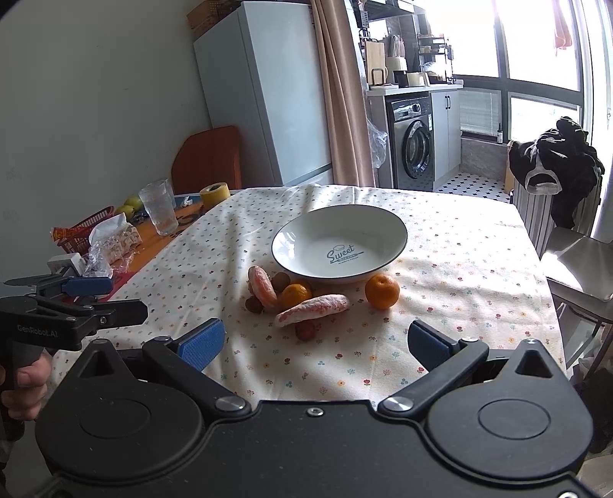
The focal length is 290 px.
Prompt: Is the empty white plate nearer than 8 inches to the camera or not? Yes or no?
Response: no

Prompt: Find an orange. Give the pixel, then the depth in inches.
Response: 296,294, 13.5 inches

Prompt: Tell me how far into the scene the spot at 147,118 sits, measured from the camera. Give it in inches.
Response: 46.7 inches

